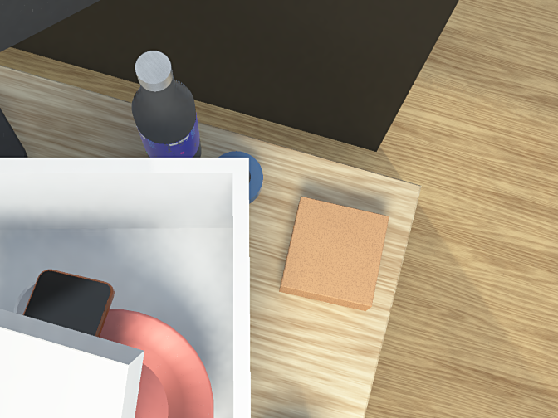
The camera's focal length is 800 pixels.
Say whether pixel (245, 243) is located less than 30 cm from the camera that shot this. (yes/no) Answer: No.
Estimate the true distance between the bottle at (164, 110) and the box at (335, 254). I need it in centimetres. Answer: 23.8 cm.
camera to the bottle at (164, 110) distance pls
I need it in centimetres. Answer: 73.4 cm.
